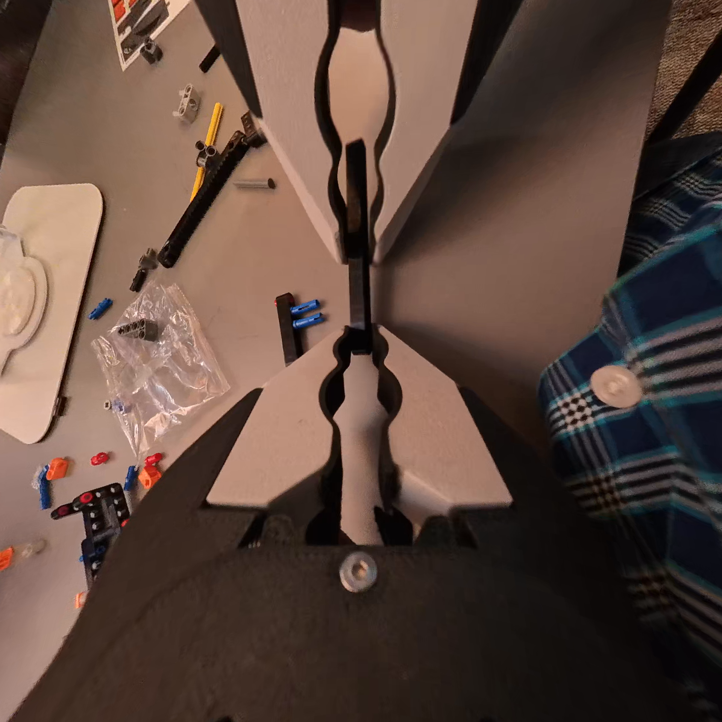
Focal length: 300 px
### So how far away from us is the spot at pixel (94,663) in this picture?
4.3 centimeters

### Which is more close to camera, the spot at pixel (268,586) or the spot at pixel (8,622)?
the spot at pixel (268,586)

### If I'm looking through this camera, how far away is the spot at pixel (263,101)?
9.6 centimeters

